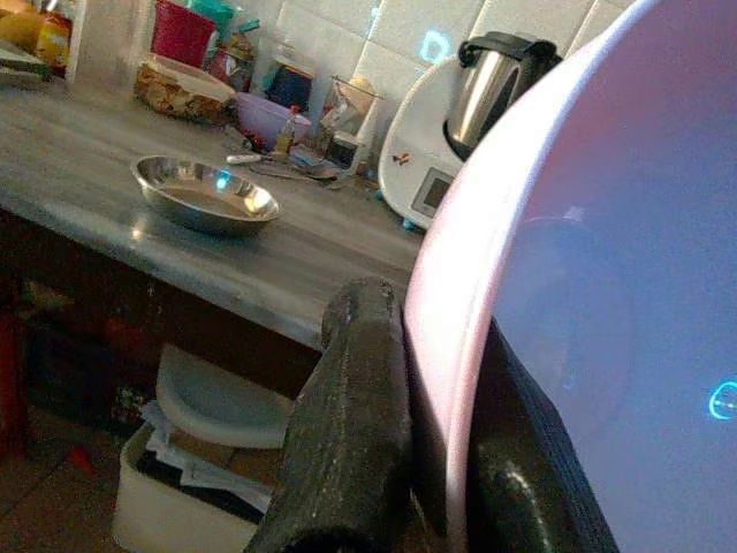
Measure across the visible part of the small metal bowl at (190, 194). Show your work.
True size ≈ 12.6 cm
Edge pixels: (140, 183), (276, 215)
Apparent size = √((276 - 140)² + (215 - 183)²) = 140 px
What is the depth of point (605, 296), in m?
0.13
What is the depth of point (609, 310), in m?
0.13
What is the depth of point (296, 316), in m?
0.36
